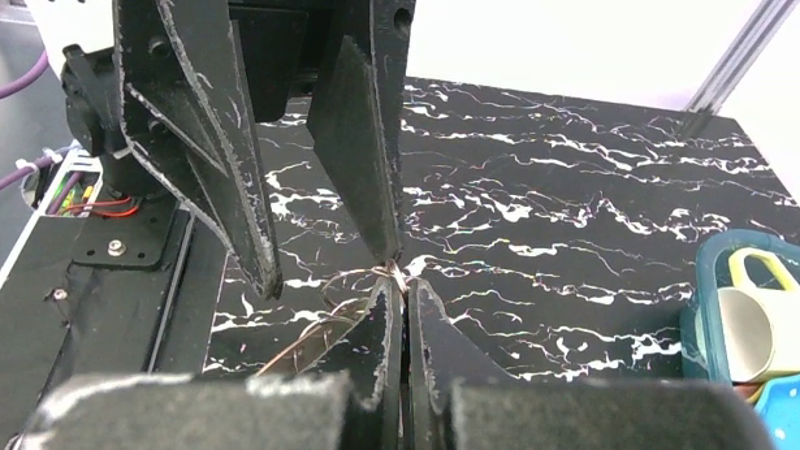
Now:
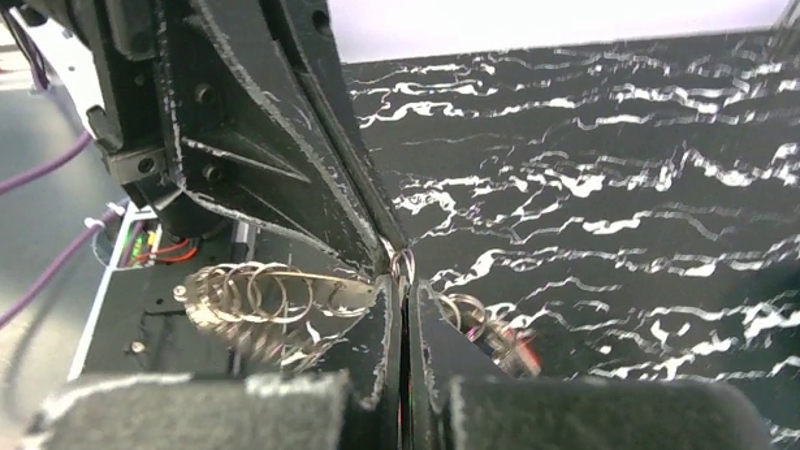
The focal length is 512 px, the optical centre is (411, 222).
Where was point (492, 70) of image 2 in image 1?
[445, 98]
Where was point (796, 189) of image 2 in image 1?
[685, 243]
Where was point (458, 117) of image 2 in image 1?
[409, 133]
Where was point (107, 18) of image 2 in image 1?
moved
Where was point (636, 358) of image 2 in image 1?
[541, 366]
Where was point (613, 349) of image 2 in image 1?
[522, 355]
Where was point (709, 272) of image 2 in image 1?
[609, 302]
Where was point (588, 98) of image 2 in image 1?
[526, 138]
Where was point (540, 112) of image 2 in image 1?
[483, 142]
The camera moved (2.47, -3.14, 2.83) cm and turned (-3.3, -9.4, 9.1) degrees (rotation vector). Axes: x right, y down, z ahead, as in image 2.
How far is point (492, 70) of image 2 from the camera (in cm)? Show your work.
In image 1: (445, 98)
Lens distortion: small
With the camera's turn undone = (445, 98) rotated by (3.3, 9.4, -9.1) degrees = (509, 52)
Parallax in y = 52 − 70 = -18 px
Pixels from centre = 52 − 222 = -170 px
Depth = (focal length × move down − pixels from centre × move ahead) / parallax = (512 × (-3.14) − (-170) × 2.83) / (-18) = (-1607.68 − (-481.1)) / (-18) = -1126.58 / (-18) = 62.6 cm
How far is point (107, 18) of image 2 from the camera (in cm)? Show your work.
In image 1: it moved, so can't triangulate
Estimated depth ≈ 14.9 cm
